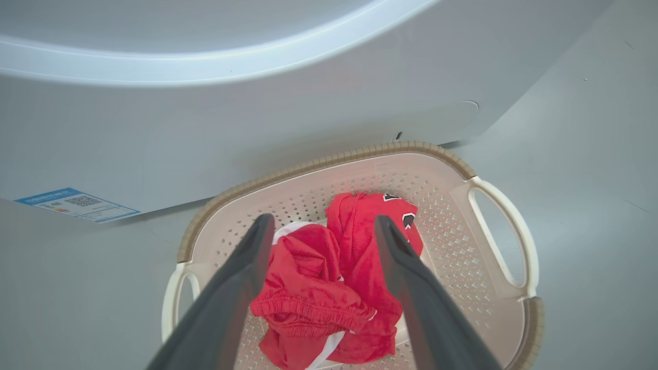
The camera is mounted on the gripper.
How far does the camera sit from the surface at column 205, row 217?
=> The depth is 22.3 centimeters.
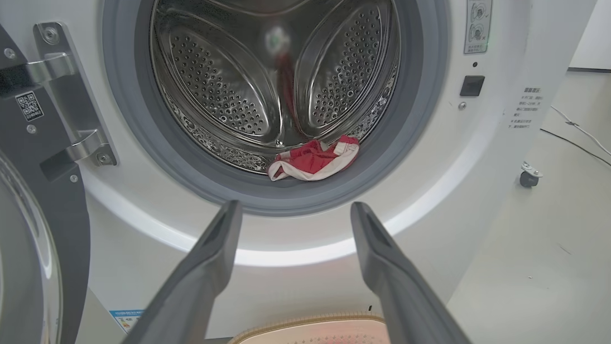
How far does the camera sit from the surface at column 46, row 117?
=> The depth is 22.0 centimeters.
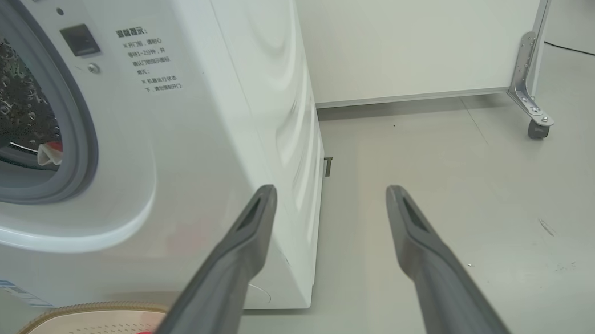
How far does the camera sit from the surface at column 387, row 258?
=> The depth is 56.7 centimeters.
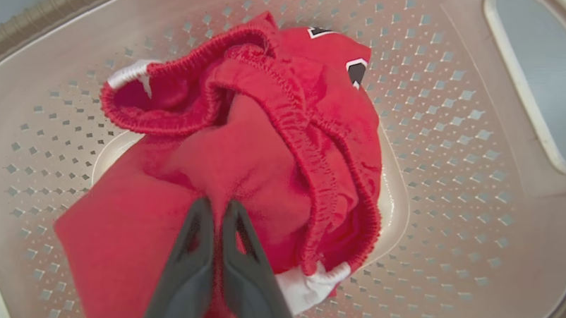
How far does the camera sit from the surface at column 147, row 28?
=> The depth is 19.0 centimeters.
